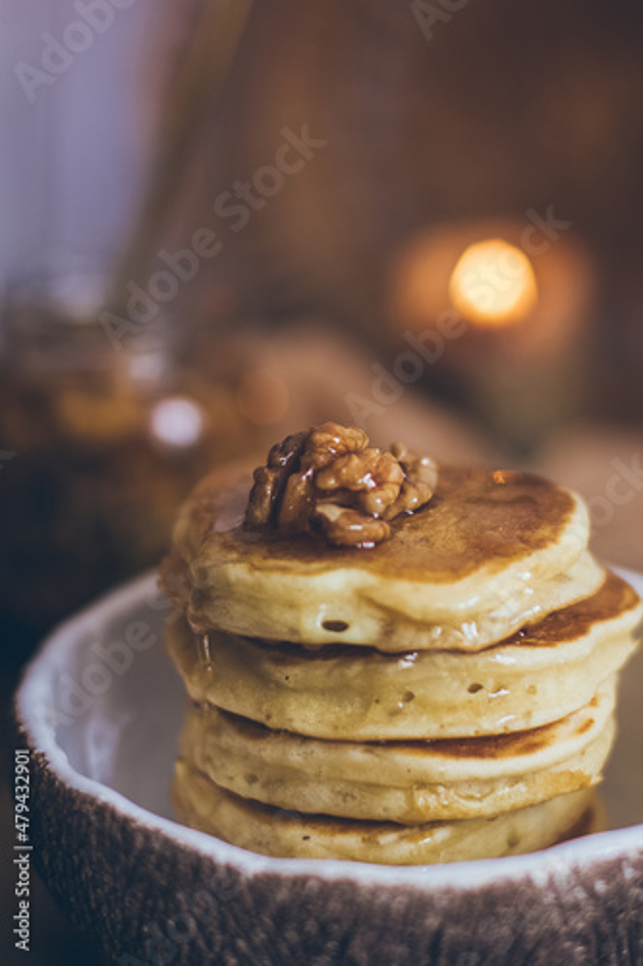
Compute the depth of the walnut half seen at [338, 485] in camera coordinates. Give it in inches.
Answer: about 11.4 inches
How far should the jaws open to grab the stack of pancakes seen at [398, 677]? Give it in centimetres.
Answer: about 8.0 centimetres
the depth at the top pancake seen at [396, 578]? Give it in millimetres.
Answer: about 271 millimetres
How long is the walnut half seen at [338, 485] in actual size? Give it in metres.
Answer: about 0.034 metres
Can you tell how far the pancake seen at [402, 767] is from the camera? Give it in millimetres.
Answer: about 276 millimetres
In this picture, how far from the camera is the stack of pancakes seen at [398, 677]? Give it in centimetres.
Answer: about 27.6 centimetres
